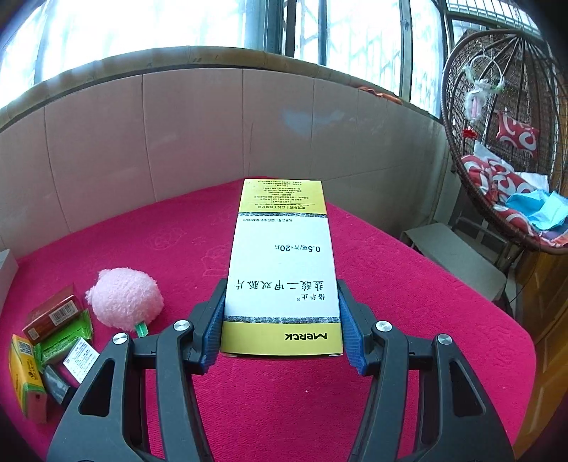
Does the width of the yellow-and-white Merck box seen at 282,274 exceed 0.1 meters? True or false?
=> False
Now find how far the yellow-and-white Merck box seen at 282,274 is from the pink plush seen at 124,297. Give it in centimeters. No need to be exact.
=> 13 centimeters
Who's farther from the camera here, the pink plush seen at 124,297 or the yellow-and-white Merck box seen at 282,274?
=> The pink plush
